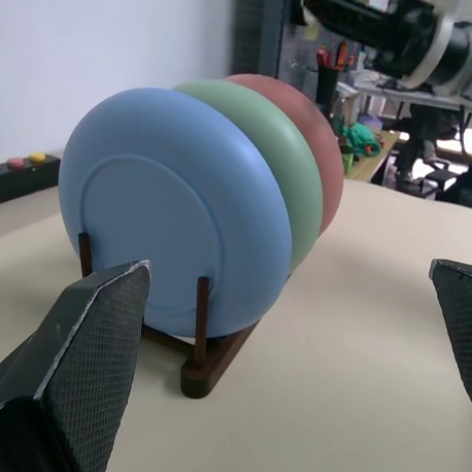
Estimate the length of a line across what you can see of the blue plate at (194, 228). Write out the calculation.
Actual size ≈ 17.2 cm
Edges: (86, 115), (269, 306)
Apparent size = sqrt((269 - 86)^2 + (306 - 115)^2) = 265 px
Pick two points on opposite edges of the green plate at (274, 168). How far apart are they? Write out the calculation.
Actual size ≈ 13.7 cm
Edges: (219, 81), (317, 235)
Apparent size = sqrt((317 - 219)^2 + (235 - 81)^2) = 183 px
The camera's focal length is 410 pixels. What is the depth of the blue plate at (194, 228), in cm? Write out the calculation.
Distance from the camera = focal length * actual size / apparent size = 410 * 17.2 / 265 = 26.6 cm
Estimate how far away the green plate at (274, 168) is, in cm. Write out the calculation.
Distance from the camera = focal length * actual size / apparent size = 410 * 13.7 / 183 = 30.7 cm
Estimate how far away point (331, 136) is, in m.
0.352
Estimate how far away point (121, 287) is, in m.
0.083
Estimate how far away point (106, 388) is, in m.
0.075
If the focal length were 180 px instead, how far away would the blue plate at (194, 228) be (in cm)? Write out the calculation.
Distance from the camera = focal length * actual size / apparent size = 180 * 17.2 / 265 = 11.7 cm
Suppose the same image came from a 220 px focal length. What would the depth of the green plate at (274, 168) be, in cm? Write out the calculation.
Distance from the camera = focal length * actual size / apparent size = 220 * 13.7 / 183 = 16.5 cm
